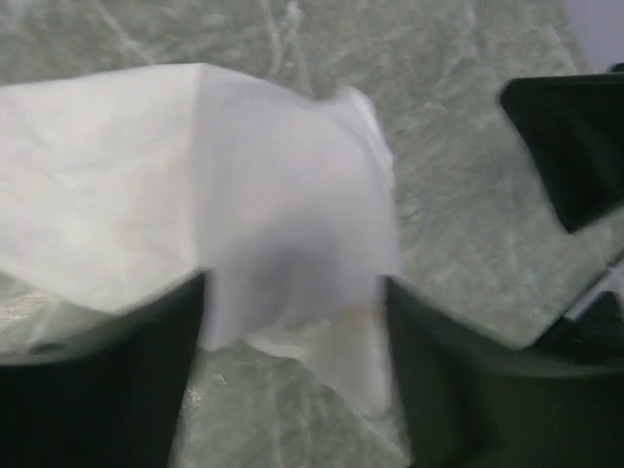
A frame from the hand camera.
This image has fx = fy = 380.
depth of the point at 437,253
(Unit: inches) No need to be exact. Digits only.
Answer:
16
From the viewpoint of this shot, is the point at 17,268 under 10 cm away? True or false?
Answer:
false
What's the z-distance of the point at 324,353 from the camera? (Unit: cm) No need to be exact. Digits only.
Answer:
34
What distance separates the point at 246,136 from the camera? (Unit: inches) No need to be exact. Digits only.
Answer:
13
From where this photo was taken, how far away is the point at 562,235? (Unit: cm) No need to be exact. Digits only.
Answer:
47
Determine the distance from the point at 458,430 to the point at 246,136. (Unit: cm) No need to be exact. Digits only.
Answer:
30
